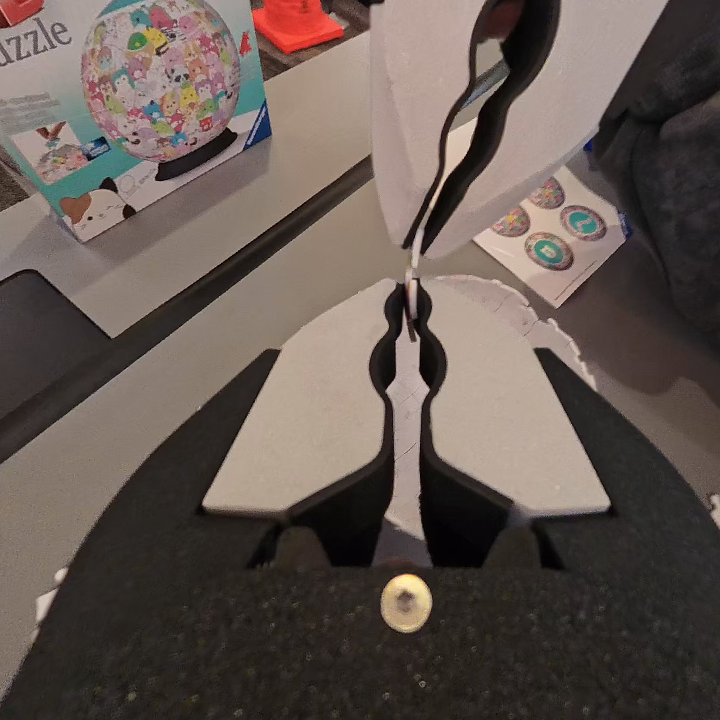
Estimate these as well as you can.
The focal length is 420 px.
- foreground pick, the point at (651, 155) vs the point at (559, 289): The point at (651, 155).
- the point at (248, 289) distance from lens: 0.324 m.
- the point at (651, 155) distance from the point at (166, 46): 0.322 m.
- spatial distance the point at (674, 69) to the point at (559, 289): 0.176 m.
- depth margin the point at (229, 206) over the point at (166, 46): 0.078 m.
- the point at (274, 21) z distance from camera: 1.569 m.
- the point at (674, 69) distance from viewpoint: 0.172 m.
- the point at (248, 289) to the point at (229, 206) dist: 0.089 m.
